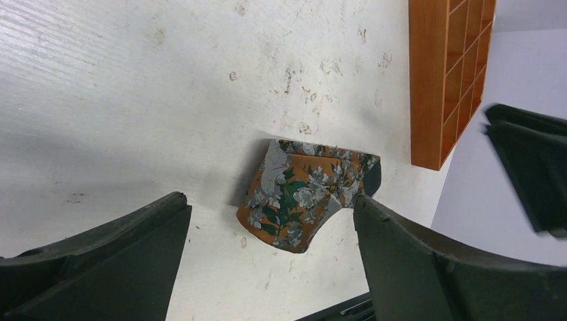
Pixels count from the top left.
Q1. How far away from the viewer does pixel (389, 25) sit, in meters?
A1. 0.37 meters

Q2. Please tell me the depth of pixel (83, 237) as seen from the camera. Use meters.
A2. 0.09 meters

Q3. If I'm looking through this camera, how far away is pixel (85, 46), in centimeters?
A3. 15 centimeters

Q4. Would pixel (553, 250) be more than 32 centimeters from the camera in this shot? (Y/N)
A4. Y

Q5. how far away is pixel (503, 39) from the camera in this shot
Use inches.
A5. 32 inches

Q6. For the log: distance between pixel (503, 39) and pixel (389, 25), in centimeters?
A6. 66 centimeters

